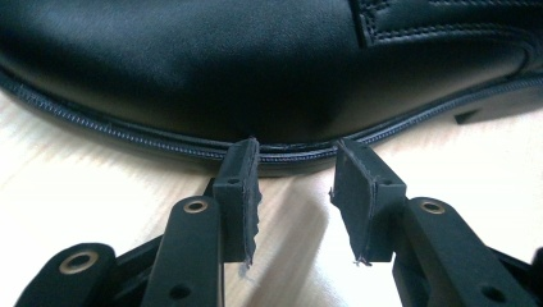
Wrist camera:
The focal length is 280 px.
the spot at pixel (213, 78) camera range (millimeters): 96
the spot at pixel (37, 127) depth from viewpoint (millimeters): 121
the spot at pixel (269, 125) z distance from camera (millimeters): 92
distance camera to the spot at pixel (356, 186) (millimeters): 81
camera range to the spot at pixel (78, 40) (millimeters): 88
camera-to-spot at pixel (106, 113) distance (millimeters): 87
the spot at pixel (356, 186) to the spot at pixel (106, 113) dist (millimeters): 80
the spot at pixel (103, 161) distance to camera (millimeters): 116
